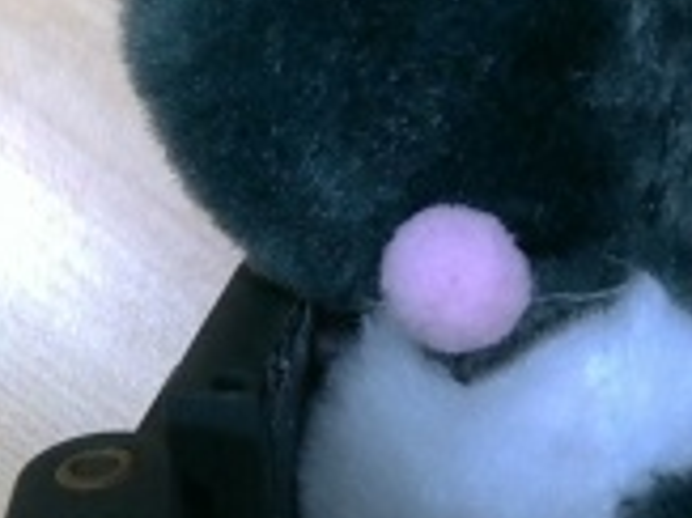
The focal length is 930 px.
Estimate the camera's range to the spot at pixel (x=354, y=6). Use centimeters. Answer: 6.4 cm
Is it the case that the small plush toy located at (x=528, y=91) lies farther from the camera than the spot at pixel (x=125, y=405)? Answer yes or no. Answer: no
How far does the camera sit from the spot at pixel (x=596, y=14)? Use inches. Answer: 2.3 in
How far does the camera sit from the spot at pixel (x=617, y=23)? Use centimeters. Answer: 5.9 cm
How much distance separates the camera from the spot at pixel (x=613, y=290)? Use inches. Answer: 2.5 in
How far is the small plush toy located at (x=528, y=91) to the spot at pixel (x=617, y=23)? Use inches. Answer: 0.3 in
